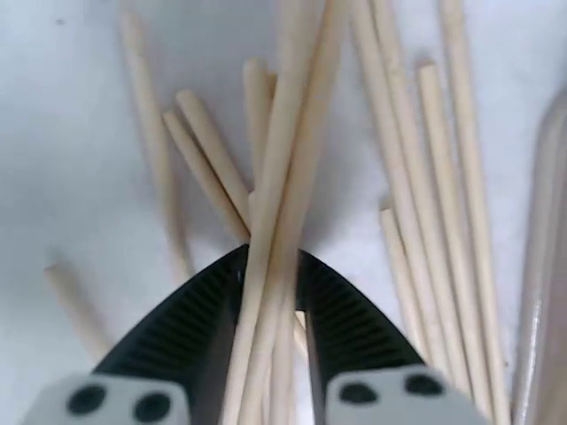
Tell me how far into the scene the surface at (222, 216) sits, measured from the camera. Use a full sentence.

The scene depth at the surface at (222, 216) is 126 mm.

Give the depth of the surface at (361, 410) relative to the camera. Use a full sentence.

From the viewpoint of this photo, the surface at (361, 410) is 71 mm away.

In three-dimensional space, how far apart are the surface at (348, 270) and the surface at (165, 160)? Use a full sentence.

Measured in 3D, the distance from the surface at (348, 270) to the surface at (165, 160) is 69 mm.

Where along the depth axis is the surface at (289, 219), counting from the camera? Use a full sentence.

The surface at (289, 219) has a depth from the camera of 116 mm.

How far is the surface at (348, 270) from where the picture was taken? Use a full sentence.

The z-distance from the camera to the surface at (348, 270) is 134 mm.

